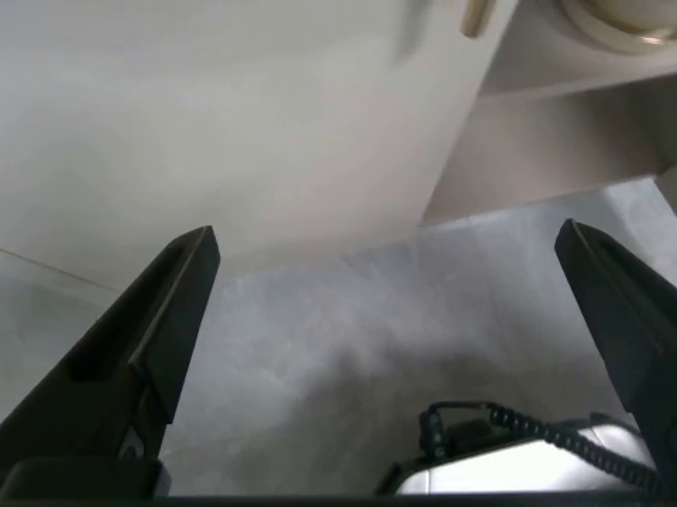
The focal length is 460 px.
What's the range from the camera to the spot at [110, 185]?
Options: 19.4 in | 29.0 in | 43.4 in | 12.9 in
Answer: 12.9 in
How far back is the spot at [395, 251] relative to the spot at [657, 145], as seen by the camera?
Options: 42.7 in | 23.6 in | 7.2 in | 13.0 in
Answer: 7.2 in
Please report the distance between the lens and the spot at [373, 24].
Options: 6.1 in | 8.9 in
Answer: 8.9 in
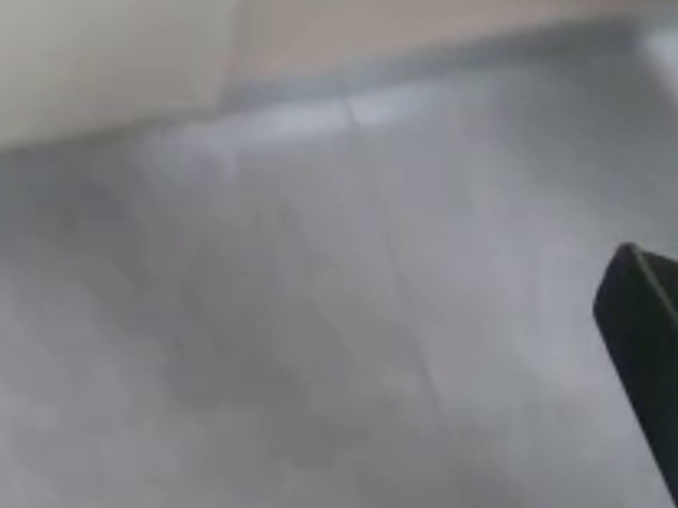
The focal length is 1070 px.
What's the range from the camera to the spot at [316, 165]?
Options: 59.8 in | 32.2 in
Answer: 32.2 in
Please report the distance between the lens and the spot at [519, 181].
Options: 69.8 in | 16.2 in | 33.7 in
Answer: 33.7 in
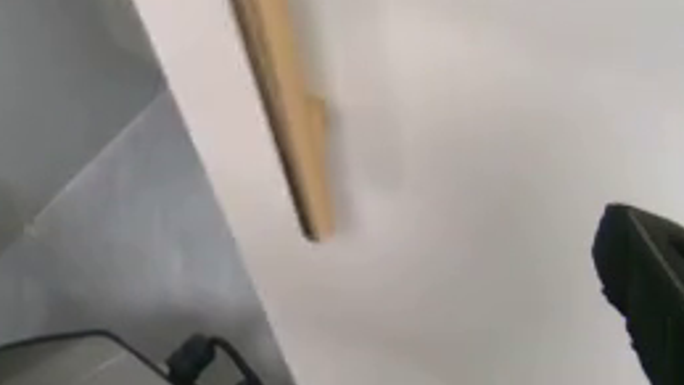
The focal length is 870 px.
What's the range from the camera to the spot at [43, 225]?
Options: 39.0 in | 11.8 in | 6.5 in | 21.4 in
Answer: 39.0 in
Please report the distance between the lens and the spot at [133, 233].
Options: 80.6 in | 172.0 in | 366.9 in | 37.8 in
Answer: 37.8 in
